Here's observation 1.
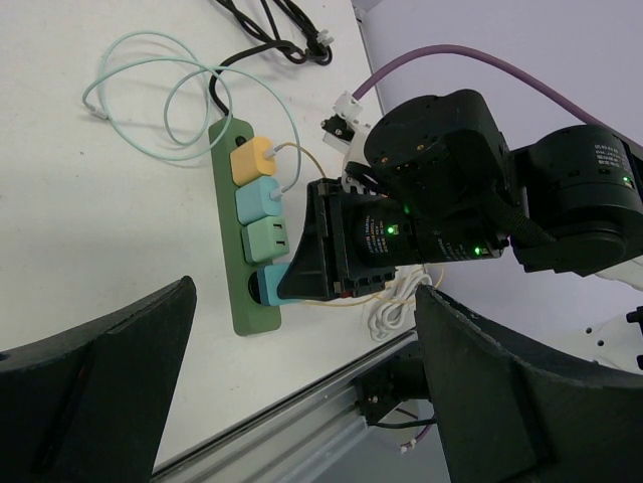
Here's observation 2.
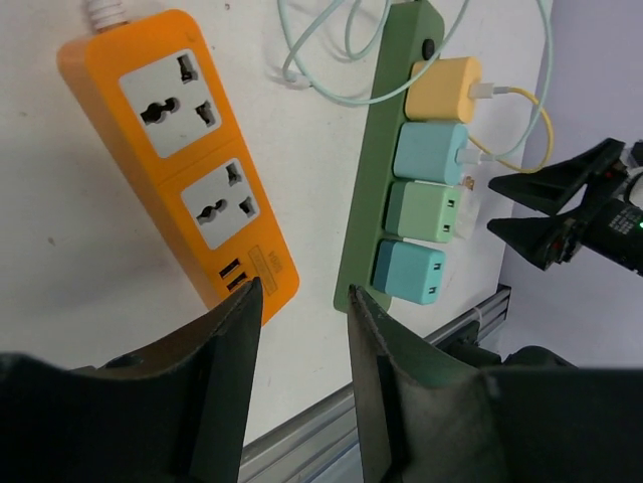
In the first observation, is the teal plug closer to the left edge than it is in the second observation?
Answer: Yes.
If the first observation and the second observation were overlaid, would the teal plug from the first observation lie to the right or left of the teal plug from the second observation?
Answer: Left.
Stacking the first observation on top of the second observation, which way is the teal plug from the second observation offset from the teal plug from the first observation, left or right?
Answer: Right.
